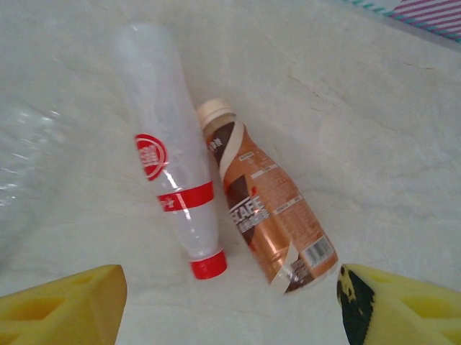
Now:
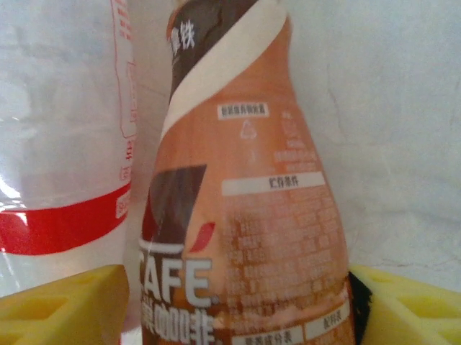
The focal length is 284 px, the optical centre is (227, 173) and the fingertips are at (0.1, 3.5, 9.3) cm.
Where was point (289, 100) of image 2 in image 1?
[256, 148]
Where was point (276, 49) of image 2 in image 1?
[245, 135]
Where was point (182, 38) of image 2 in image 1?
[216, 143]
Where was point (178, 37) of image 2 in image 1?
[215, 144]
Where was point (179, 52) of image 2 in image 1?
[217, 148]
